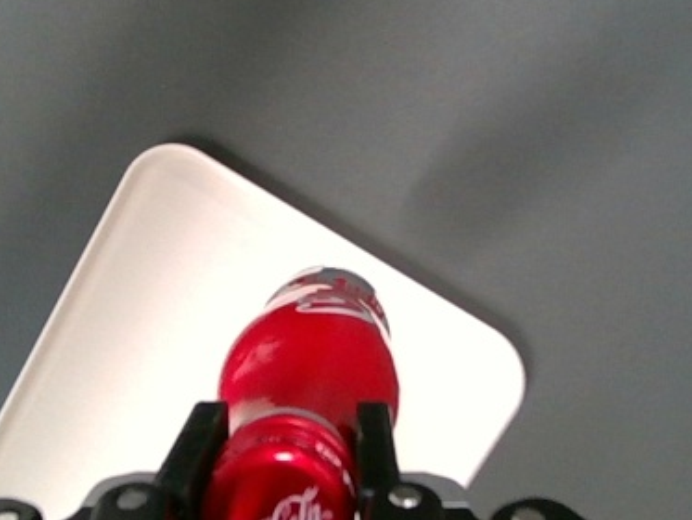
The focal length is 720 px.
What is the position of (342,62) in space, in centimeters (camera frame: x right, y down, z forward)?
(-0.2, -11.4, 40.5)

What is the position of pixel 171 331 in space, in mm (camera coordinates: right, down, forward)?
(-107, 43, 441)

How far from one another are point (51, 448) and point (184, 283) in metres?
0.14

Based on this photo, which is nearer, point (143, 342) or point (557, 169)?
point (557, 169)

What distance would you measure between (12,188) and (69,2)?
0.12 metres

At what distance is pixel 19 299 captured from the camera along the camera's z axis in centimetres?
45.3

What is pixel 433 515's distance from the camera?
0.351 feet

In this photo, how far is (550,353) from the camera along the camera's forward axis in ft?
1.36

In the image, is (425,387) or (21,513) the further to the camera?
(425,387)

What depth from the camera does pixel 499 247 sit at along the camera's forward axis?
0.41 meters

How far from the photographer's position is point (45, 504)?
1.543 feet

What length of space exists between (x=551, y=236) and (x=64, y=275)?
0.975 ft

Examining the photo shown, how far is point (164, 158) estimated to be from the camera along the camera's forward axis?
42.2cm

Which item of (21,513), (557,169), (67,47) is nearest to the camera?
(21,513)

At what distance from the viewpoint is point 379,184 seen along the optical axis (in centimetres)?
41.3

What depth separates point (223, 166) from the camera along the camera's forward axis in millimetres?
418

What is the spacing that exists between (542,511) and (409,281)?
31.2 centimetres

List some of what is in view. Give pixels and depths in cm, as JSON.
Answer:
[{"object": "tray", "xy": [95, 344], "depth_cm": 44.9}, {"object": "bottle", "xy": [310, 363], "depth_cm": 17.4}]
